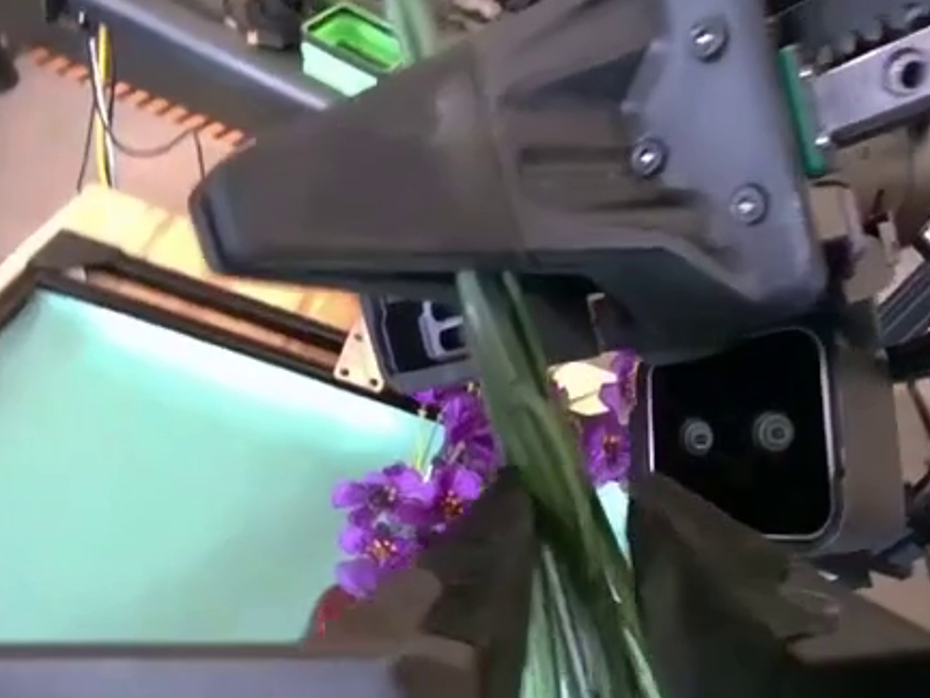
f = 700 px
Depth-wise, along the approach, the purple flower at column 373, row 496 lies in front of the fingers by 5.8 in.
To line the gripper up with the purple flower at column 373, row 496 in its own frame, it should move 2.7 in to the left and 3.3 in down.
